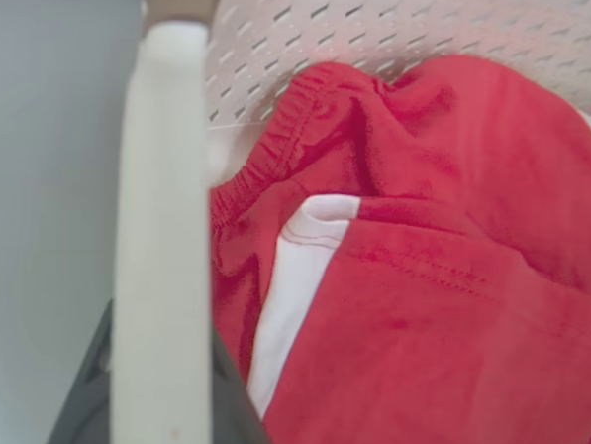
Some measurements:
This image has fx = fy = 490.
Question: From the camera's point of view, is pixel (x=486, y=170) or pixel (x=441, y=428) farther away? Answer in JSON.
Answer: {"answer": "pixel (x=486, y=170)"}

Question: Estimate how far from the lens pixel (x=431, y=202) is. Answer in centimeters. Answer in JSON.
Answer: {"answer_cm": 20.6}

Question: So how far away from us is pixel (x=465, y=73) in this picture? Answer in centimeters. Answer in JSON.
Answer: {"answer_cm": 22.1}

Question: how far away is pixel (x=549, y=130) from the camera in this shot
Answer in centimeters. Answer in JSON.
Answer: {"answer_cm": 23.4}

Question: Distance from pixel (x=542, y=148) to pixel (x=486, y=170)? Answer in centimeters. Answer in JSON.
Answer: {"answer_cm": 2.5}

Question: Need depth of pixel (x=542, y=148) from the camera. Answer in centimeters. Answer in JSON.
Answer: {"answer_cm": 23.2}

